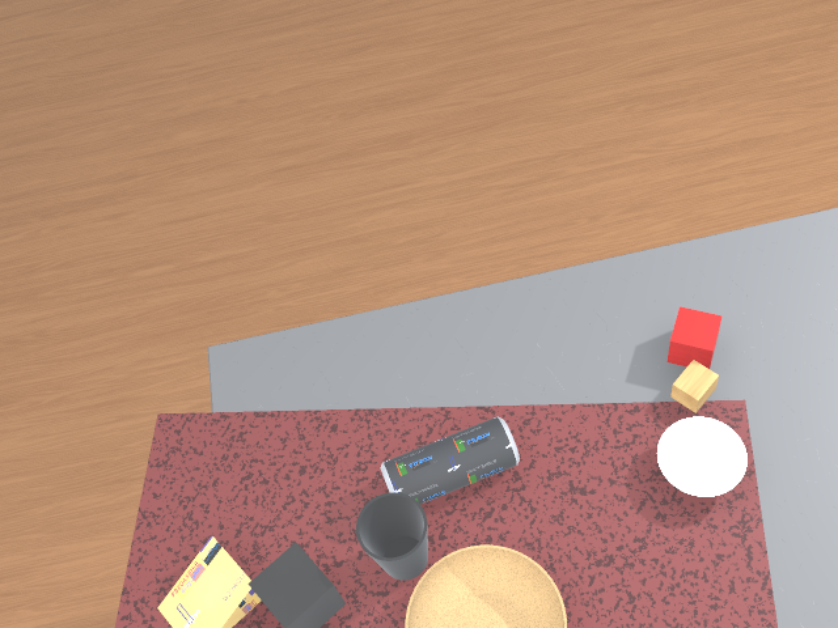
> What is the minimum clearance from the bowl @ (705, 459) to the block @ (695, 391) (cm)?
About 2 cm
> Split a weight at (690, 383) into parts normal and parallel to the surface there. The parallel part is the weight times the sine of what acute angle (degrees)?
About 0 degrees
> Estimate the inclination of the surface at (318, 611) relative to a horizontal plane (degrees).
About 90 degrees
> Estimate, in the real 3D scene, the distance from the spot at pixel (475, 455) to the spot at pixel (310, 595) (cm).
About 21 cm
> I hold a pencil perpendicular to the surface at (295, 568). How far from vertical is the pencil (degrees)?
About 0 degrees
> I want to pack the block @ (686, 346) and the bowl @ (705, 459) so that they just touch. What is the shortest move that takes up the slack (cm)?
About 7 cm
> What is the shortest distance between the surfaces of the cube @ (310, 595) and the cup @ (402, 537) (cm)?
About 4 cm
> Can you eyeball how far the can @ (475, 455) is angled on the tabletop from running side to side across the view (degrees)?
About 20 degrees
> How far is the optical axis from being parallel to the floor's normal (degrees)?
About 34 degrees
